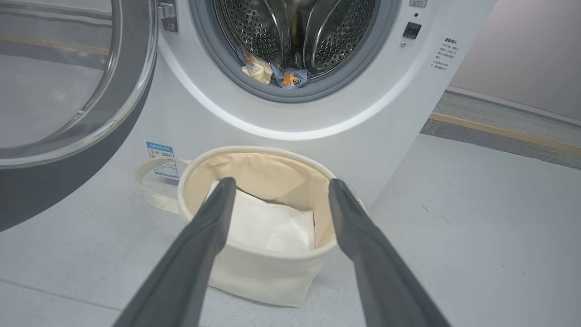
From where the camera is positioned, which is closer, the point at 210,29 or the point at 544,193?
the point at 210,29

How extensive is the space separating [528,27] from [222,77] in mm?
1464

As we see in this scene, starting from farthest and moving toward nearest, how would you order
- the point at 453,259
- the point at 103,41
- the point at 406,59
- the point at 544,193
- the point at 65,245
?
the point at 544,193, the point at 453,259, the point at 65,245, the point at 406,59, the point at 103,41

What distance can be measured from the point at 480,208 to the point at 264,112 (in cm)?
83.3

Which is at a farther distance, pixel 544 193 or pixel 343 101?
pixel 544 193

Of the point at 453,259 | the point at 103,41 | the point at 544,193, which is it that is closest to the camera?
the point at 103,41

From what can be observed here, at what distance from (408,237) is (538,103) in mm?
1319

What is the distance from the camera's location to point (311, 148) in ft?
1.641

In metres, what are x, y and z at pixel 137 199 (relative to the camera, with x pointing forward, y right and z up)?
(0.589, -0.393, -0.092)

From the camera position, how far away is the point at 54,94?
244 millimetres

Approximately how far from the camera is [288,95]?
0.454 m

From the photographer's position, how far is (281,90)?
0.447 meters

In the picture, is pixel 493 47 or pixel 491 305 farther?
pixel 493 47

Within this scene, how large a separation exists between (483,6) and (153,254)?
2.394 ft

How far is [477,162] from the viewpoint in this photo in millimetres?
1027

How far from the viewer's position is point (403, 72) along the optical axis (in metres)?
0.397

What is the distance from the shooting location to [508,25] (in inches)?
40.68

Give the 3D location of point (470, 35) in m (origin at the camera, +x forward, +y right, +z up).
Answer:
(0.338, 0.273, 0.195)

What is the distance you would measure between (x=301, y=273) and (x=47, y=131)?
0.370m

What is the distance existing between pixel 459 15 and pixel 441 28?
2.7cm

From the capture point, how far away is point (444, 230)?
0.693 m

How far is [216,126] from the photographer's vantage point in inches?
19.32

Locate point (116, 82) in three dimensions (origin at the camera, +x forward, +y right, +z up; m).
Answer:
(0.295, -0.229, 0.106)
